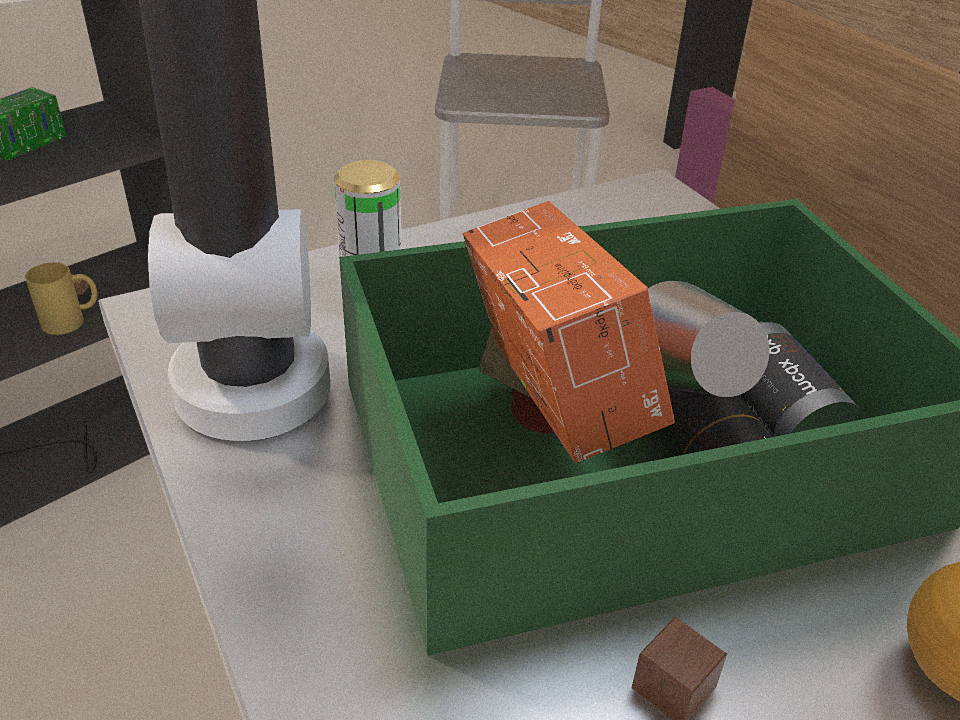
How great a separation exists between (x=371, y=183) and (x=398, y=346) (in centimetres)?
13.1

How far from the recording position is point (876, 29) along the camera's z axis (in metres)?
3.136

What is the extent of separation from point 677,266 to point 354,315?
281 millimetres

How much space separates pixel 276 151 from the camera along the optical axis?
3094 millimetres

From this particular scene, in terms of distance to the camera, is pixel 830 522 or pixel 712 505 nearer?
pixel 712 505

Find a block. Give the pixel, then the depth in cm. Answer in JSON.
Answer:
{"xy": [678, 670], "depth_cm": 50.1}

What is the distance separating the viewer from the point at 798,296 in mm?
761

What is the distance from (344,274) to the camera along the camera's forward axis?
648mm

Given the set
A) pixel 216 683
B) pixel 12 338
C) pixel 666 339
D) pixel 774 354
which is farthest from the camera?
pixel 12 338

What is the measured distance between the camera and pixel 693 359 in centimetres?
55.4

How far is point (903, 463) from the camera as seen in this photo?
1.858ft

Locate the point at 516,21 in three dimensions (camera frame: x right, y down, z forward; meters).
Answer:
(0.169, -1.564, 4.230)

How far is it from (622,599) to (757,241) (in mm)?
344

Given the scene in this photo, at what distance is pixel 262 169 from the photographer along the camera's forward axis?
0.603 meters

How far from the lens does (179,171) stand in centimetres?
59.0

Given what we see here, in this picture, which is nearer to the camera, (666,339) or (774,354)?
(666,339)

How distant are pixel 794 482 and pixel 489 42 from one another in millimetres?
3751

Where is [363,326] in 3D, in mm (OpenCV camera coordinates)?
(-76, -22, 598)
